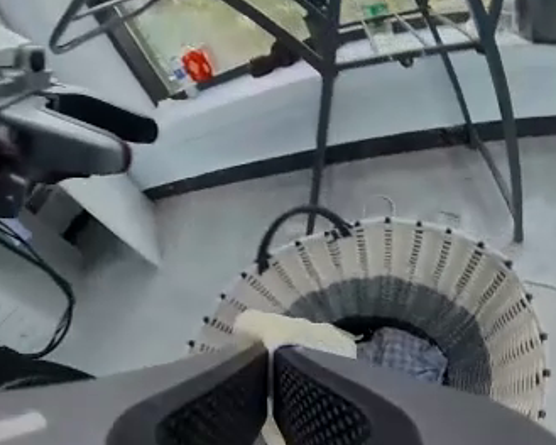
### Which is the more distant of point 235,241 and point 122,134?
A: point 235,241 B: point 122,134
A: point 235,241

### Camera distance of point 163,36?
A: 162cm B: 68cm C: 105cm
C: 105cm

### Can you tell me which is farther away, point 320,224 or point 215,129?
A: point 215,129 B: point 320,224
A: point 215,129

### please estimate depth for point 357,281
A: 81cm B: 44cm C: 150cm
B: 44cm

